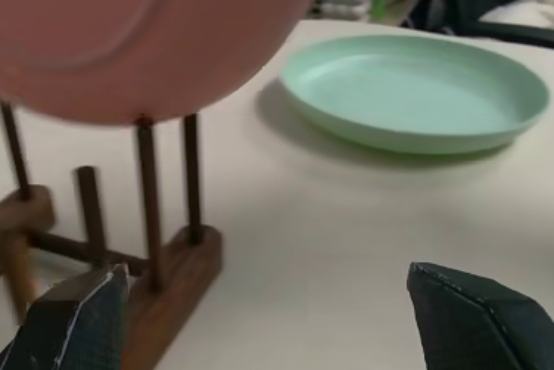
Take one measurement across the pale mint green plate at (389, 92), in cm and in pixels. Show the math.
Real size ~ 19.1 cm
Edge pixels: (283, 84), (547, 105)
Size in the image = sqrt((547 - 283)**2 + (105 - 84)**2) = 265 px
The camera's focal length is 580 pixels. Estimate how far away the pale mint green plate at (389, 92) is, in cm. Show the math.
Depth = focal length * real size / size in the image = 580 * 19.1 / 265 = 41.8 cm
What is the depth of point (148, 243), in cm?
24.3
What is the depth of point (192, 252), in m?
0.271
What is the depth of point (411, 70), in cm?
50.0
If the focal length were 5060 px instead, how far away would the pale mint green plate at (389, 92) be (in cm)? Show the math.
Depth = focal length * real size / size in the image = 5060 * 19.1 / 265 = 364.7 cm
